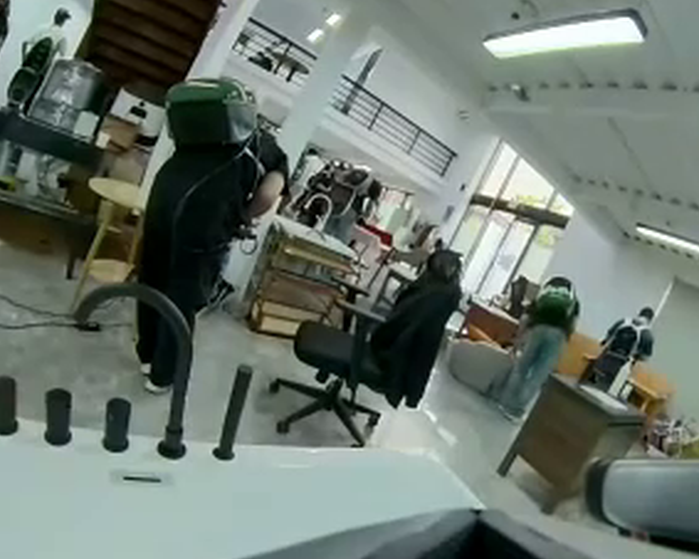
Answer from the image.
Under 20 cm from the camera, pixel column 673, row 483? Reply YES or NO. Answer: YES
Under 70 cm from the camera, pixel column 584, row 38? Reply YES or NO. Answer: NO
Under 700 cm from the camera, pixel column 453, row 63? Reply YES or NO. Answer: YES
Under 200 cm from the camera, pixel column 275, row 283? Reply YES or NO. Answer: NO
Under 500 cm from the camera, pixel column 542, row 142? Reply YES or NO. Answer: YES
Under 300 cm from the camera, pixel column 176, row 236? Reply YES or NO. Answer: YES
